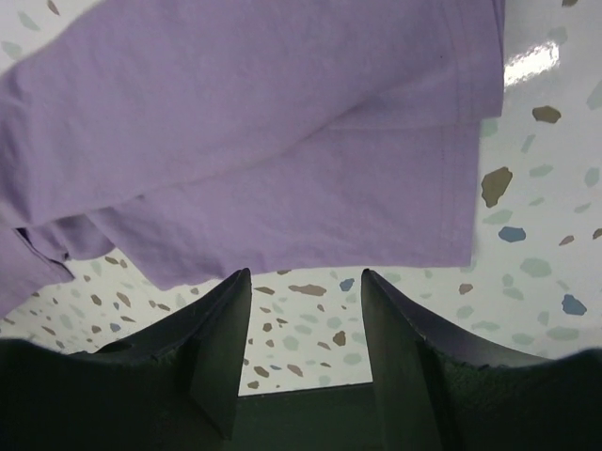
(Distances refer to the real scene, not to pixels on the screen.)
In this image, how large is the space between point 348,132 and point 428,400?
0.588ft

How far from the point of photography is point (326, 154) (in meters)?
0.23

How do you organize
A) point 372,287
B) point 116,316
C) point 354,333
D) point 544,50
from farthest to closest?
point 116,316 > point 354,333 > point 544,50 > point 372,287

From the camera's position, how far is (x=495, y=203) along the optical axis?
223 mm

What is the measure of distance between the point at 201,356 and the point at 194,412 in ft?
0.04

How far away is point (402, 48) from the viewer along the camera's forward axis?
0.619 feet

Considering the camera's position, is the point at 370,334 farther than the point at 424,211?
No

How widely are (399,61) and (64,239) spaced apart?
31.1 cm

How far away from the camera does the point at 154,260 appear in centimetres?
32.9

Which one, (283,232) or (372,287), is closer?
(372,287)

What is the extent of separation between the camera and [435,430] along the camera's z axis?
6.6cm

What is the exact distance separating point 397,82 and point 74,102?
0.21 meters

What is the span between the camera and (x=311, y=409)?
39.9 cm

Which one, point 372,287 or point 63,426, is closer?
point 63,426

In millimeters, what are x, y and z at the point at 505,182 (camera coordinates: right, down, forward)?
(115, -28, 214)

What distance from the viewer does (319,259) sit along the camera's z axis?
282 millimetres

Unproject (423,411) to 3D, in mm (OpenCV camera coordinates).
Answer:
(21, 33, 68)

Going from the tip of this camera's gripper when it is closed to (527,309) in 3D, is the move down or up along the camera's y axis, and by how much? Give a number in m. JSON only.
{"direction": "down", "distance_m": 0.038}

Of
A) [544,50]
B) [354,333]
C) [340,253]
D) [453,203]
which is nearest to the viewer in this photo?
[544,50]

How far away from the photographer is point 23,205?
0.923 feet

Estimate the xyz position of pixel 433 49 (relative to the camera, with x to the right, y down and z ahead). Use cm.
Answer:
(6.3, -9.2, 18.6)

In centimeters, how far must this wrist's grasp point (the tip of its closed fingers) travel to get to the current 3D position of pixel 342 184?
10.6

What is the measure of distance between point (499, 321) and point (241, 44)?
0.26 metres

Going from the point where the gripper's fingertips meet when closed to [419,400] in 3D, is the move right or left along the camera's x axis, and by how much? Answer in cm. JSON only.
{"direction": "right", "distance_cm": 2.3}

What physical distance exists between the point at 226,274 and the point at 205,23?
0.19 m

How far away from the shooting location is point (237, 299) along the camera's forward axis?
4.62 inches

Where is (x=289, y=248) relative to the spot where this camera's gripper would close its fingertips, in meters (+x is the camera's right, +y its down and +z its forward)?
(-0.013, -0.005, 0.134)
